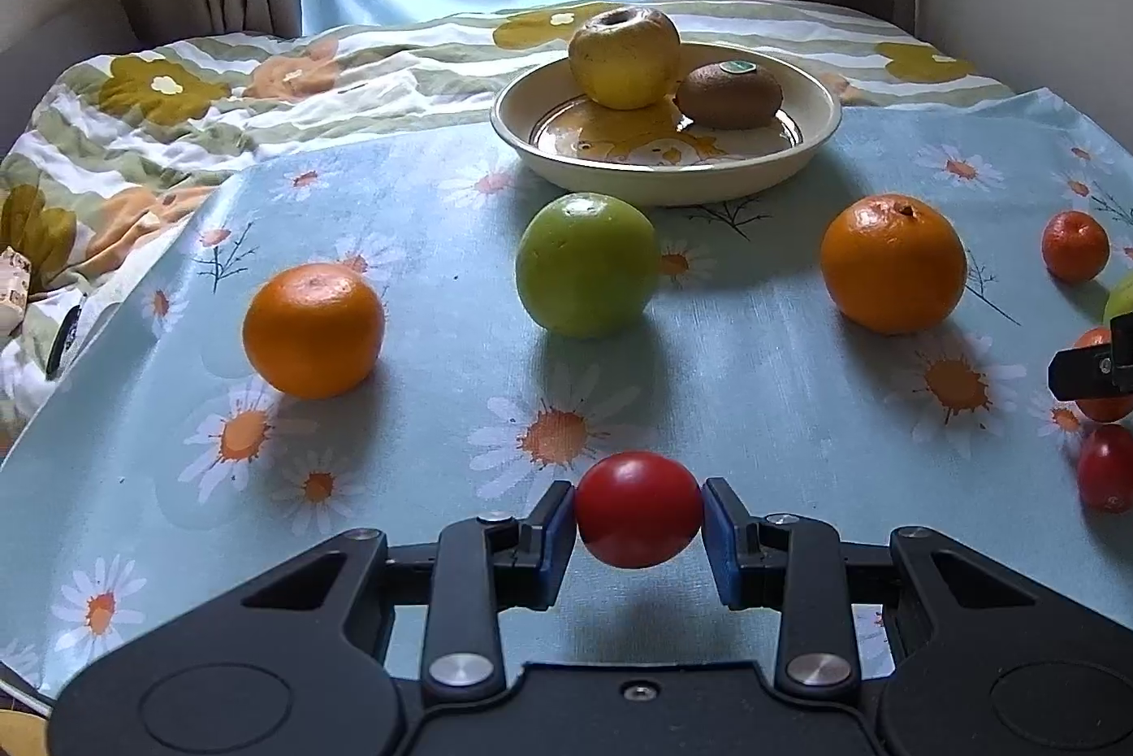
(1) Moving straight at a fixed speed, which of the green apple at (588, 266) or the kiwi would take the camera more seconds to touch?
Solution: the kiwi
(2) Pulled directly away from the camera, would the small red tomato at (638, 510) lead the way ahead of the kiwi?
Solution: no
